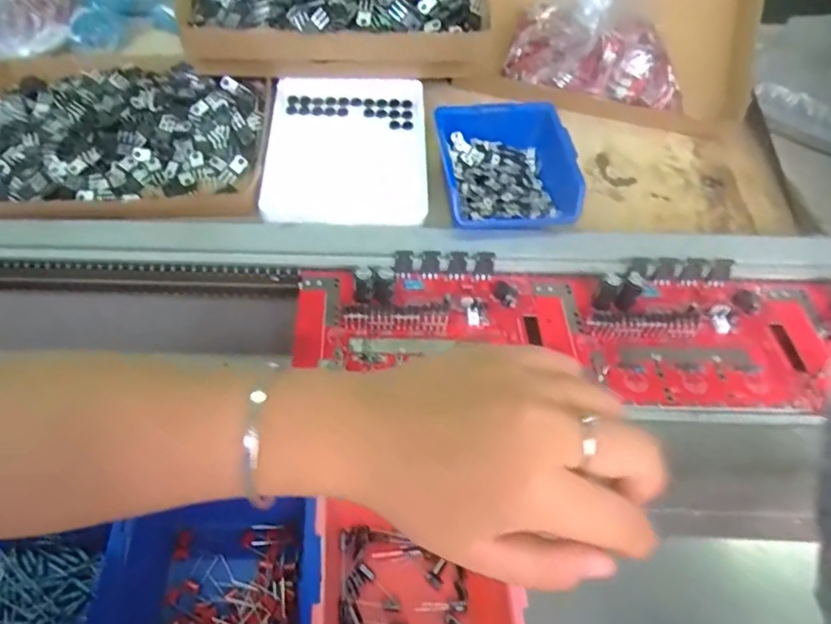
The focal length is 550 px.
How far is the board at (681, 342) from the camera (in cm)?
43.5
